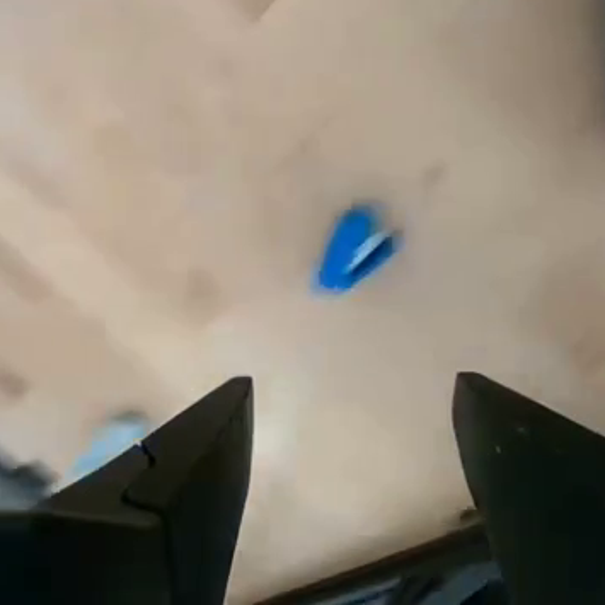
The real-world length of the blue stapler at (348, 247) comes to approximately 1.4 in.
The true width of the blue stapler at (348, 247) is 1.0 in.
